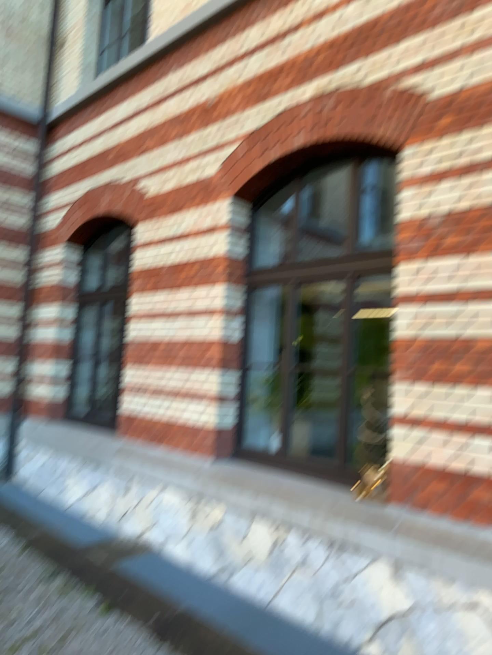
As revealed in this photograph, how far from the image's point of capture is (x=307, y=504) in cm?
386

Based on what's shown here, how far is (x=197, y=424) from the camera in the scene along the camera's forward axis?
4840 millimetres

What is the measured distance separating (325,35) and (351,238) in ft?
5.35

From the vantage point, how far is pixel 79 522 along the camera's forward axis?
185 inches

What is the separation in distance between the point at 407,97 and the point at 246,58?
1845 mm

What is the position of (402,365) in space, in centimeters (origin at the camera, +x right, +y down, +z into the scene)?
(100, 29, 342)

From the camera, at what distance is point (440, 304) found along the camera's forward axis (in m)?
3.32

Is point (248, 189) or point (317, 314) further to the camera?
point (248, 189)

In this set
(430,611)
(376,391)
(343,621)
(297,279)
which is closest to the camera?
(430,611)

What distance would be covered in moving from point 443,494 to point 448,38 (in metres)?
2.88

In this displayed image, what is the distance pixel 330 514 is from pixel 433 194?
223 centimetres

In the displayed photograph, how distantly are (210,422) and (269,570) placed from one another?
4.59 ft

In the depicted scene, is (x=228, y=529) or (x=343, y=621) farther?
(x=228, y=529)

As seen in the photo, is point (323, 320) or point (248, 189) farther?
point (248, 189)

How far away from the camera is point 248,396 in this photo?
4.78m

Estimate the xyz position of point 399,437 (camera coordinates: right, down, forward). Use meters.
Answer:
(0.98, 0.74, 3.42)

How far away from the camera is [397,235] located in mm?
3541

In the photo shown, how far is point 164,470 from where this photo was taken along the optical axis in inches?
194

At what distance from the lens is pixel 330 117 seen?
415 cm

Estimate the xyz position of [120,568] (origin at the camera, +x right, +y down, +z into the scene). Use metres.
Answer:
(-0.96, 1.90, 4.13)

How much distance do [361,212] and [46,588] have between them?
3590 mm

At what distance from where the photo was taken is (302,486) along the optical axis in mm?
4020

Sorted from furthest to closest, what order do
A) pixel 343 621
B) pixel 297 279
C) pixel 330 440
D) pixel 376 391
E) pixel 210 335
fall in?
pixel 210 335, pixel 297 279, pixel 330 440, pixel 376 391, pixel 343 621
